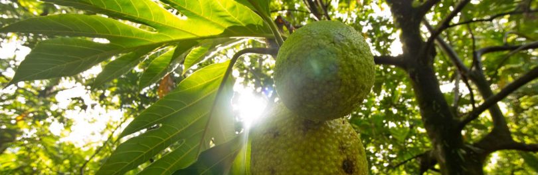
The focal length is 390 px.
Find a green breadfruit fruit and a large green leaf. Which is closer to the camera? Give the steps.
Green breadfruit fruit: pixel (323, 71), depth ≈ 51.8 cm
Large green leaf: pixel (64, 58), depth ≈ 66.2 cm
Compare the depths: 51.8 < 66.2
Closer to the camera: green breadfruit fruit
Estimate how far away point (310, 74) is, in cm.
52.3
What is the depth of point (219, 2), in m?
0.668
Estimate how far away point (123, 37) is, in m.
0.698
